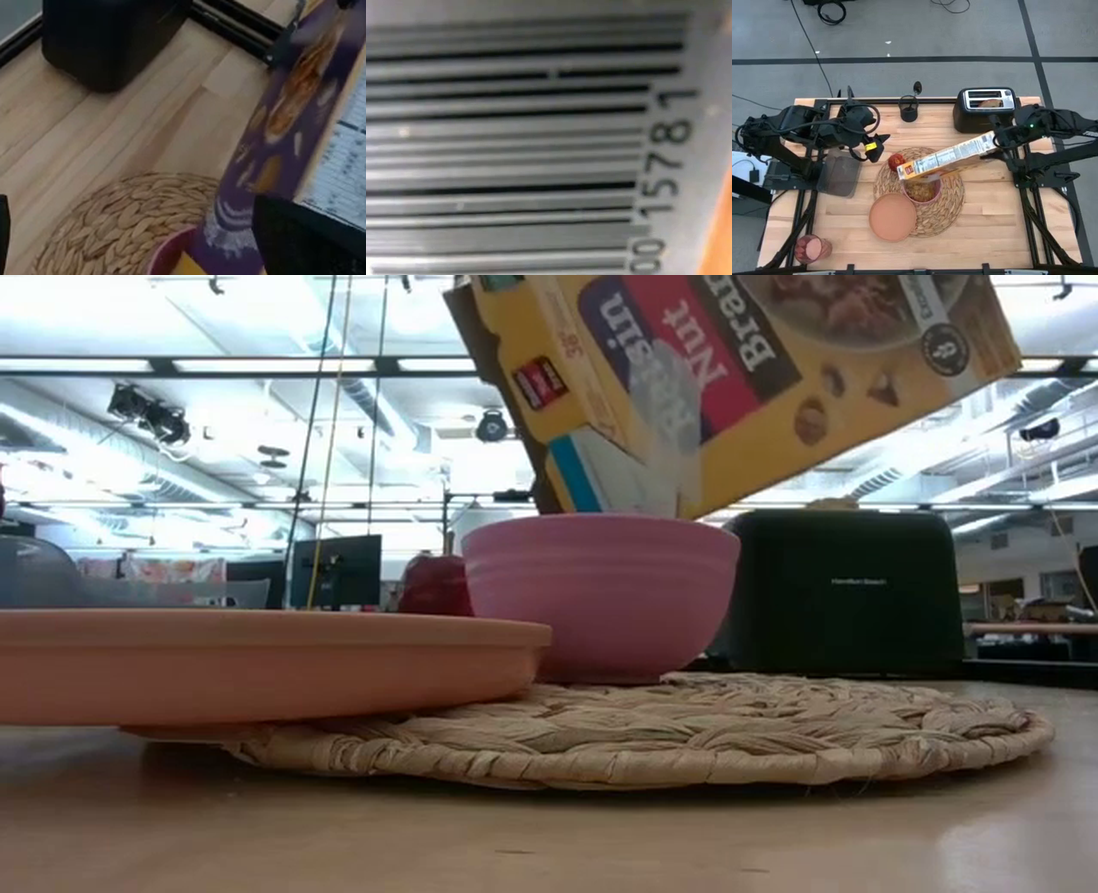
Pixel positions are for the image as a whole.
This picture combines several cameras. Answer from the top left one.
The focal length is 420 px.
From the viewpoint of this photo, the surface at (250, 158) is 14.7 in away.
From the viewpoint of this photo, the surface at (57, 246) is 18.7 in away.
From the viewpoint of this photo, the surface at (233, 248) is 11.9 in away.
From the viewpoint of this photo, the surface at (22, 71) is 23.6 in away.
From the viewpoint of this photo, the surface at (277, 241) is 4.0 in away.
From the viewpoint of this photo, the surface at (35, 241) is 18.7 in away.
